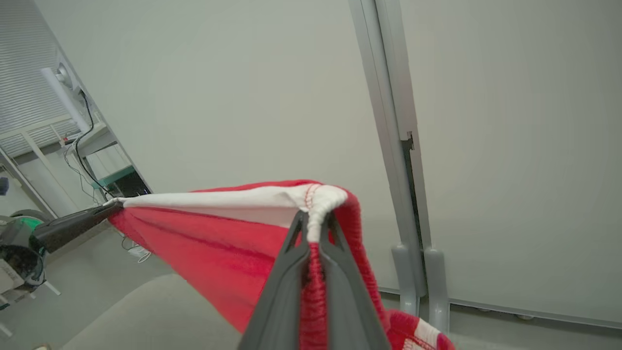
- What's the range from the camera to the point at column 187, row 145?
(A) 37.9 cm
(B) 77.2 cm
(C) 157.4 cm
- (B) 77.2 cm
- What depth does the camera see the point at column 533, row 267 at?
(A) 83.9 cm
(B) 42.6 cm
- (B) 42.6 cm
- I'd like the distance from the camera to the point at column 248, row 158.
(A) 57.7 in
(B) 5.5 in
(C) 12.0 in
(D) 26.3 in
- (D) 26.3 in
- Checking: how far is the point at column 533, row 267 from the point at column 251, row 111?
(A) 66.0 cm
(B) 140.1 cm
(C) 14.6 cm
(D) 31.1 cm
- (A) 66.0 cm
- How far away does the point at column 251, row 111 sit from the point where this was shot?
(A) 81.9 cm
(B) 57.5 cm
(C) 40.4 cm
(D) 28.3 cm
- (B) 57.5 cm
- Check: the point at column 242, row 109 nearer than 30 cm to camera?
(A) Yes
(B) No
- (B) No
